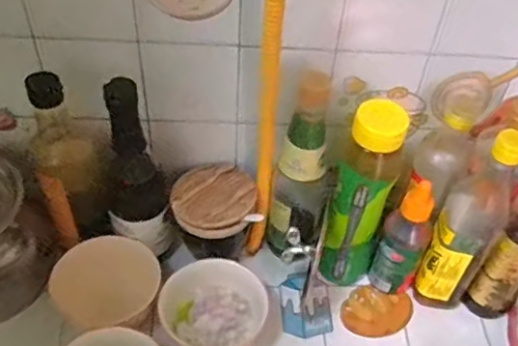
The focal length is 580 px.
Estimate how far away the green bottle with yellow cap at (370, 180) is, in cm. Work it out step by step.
Edges: (390, 100), (330, 283)
Physical span ≈ 21.5 cm
Span in pixels = sqrt((390 - 330)^2 + (283 - 100)^2) = 193 px
Depth = focal length * physical span / span in pixels = 580 * 21.5 / 193 = 64.6 cm
